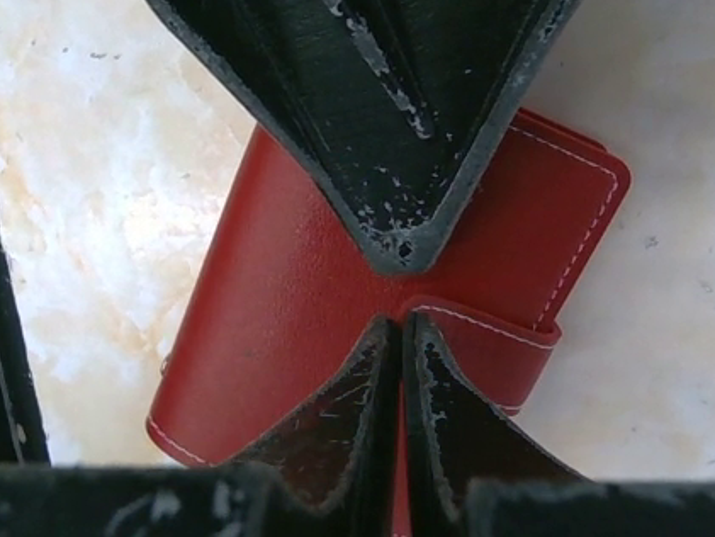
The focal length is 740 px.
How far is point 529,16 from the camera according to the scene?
0.316ft

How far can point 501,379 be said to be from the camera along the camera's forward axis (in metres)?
0.158

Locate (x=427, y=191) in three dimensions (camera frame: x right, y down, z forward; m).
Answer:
(0.012, -0.013, 0.123)

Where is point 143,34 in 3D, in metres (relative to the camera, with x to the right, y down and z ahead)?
(-0.047, -0.051, 0.163)

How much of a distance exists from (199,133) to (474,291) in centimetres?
7.2

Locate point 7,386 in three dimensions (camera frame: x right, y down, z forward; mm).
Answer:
(-91, 30, 201)

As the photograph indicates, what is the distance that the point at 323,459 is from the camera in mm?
80

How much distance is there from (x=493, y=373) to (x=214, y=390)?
0.203 feet

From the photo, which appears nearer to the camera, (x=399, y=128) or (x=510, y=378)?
(x=399, y=128)

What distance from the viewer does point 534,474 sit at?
0.076m

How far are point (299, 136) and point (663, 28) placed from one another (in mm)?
86

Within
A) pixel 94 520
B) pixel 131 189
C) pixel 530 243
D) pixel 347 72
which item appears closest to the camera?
pixel 94 520

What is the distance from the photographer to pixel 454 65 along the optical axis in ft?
0.347

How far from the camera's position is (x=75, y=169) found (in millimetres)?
175

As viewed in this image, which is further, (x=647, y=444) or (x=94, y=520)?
(x=647, y=444)

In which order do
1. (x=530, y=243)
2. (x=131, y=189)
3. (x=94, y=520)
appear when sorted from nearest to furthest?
(x=94, y=520)
(x=530, y=243)
(x=131, y=189)

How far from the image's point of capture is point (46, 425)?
0.661ft

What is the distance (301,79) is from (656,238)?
98 millimetres

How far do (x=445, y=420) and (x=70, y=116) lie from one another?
0.401 feet

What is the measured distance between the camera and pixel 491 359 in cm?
15.6

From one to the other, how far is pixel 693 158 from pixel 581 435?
0.249ft

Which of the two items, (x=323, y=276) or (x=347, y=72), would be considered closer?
(x=347, y=72)

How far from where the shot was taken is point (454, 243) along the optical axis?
0.493ft
